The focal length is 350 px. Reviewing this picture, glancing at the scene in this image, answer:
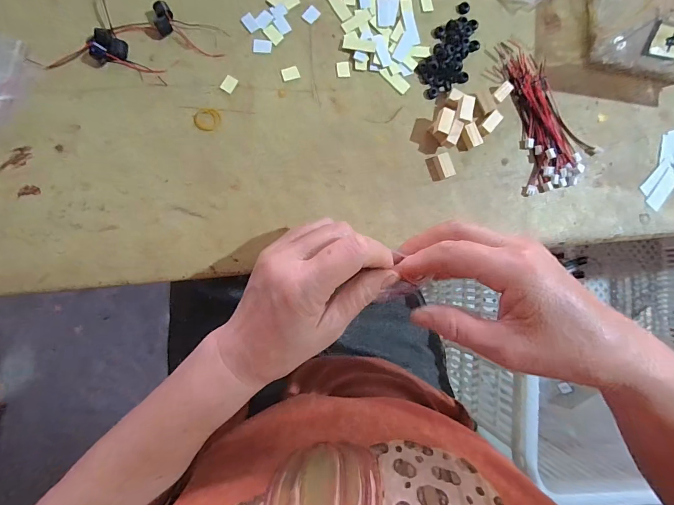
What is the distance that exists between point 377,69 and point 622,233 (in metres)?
0.275

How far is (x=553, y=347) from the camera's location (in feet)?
0.615

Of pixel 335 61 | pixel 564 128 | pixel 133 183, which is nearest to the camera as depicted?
pixel 133 183

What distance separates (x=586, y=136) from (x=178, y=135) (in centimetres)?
36.6

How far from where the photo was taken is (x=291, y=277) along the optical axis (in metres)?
0.204

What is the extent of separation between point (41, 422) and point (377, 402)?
3.373 feet

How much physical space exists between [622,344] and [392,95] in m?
0.244

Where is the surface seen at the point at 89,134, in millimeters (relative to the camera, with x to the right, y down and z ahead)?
(-187, -89, 269)

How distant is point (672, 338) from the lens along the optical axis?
800mm

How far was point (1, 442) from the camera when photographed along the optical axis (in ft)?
2.742

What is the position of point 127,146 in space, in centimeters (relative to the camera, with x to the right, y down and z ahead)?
(-16.0, -8.1, 27.1)

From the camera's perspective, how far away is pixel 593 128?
1.113 ft

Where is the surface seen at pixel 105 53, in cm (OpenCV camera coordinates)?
(-17.5, -15.1, 26.8)

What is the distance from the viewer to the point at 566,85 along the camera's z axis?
33.8cm

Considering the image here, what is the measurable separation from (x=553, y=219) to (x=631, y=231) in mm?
83

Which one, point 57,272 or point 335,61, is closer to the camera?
point 57,272

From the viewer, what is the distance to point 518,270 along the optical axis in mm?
191

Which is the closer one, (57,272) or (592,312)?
(592,312)

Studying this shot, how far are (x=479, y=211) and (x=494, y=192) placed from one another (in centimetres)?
2.5

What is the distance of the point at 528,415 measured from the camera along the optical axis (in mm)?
409

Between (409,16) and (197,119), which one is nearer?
(197,119)

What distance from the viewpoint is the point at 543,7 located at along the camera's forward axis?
1.111ft

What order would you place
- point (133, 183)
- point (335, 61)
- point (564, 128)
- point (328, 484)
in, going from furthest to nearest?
point (564, 128), point (335, 61), point (133, 183), point (328, 484)
